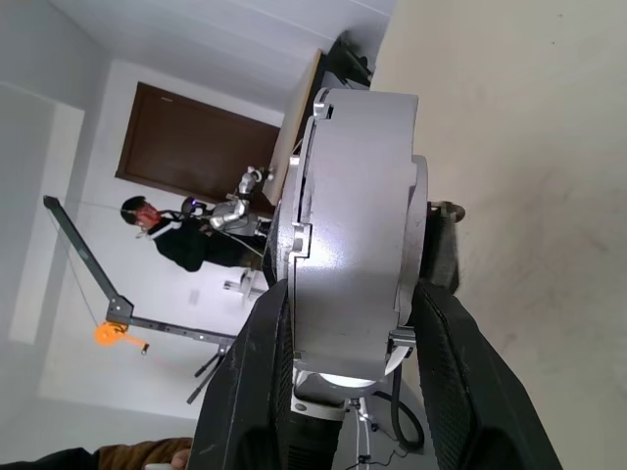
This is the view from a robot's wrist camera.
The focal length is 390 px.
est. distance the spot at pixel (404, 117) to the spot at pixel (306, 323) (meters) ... 0.058
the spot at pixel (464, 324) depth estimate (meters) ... 0.077
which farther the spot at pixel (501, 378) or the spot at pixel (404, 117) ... spot at pixel (404, 117)
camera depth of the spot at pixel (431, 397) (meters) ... 0.083
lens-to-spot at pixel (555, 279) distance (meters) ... 0.211
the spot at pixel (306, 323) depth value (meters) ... 0.096
